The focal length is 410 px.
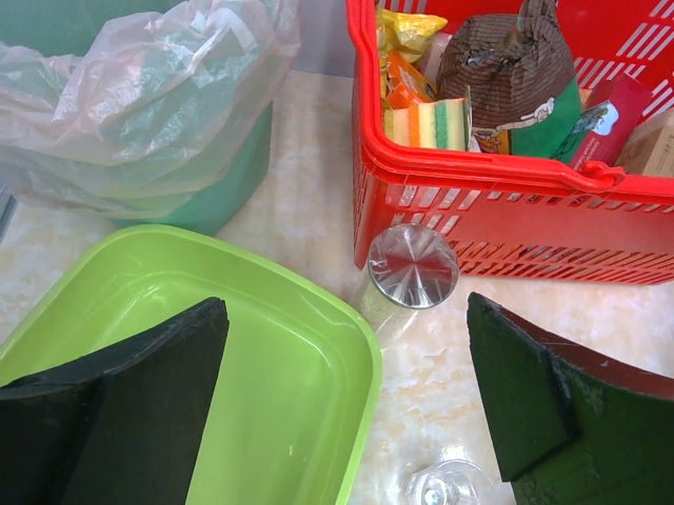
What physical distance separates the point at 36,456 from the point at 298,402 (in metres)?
0.35

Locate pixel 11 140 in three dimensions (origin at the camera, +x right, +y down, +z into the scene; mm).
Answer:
(-165, -56, 203)

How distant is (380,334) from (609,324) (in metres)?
0.29

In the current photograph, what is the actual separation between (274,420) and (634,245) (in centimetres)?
36.8

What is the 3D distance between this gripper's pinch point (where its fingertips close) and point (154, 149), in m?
0.15

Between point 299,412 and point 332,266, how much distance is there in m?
0.16

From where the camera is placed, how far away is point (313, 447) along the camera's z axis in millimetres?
373

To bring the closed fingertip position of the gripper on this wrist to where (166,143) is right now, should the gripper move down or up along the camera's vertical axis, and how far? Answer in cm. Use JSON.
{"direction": "up", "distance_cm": 8.2}

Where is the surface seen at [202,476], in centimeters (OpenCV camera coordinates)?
(-12.2, 19.4, 35.5)

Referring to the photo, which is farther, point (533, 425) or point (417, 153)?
point (417, 153)

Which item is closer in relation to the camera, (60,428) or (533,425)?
(60,428)

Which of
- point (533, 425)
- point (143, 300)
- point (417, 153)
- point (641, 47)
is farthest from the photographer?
point (641, 47)

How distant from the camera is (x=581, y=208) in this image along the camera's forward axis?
0.997ft

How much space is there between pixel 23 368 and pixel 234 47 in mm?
292

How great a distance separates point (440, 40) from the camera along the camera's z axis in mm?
466

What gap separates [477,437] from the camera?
403mm

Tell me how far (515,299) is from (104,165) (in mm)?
427

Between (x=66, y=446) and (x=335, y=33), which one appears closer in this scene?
(x=66, y=446)

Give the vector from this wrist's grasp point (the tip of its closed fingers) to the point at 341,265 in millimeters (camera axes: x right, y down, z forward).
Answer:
(-2, -5, 314)

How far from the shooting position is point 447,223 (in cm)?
33.9

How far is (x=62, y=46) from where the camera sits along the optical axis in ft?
1.15

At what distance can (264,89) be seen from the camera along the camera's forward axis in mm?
291

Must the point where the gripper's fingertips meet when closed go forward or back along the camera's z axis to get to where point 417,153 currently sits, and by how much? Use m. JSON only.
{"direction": "forward", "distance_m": 0.085}

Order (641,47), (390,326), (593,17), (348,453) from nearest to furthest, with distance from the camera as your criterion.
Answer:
(348,453), (390,326), (593,17), (641,47)

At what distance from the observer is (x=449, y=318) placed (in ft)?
1.49

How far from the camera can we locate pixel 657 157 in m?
0.37

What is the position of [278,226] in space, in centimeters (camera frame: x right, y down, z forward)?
(-7.3, -3.0, 47.4)
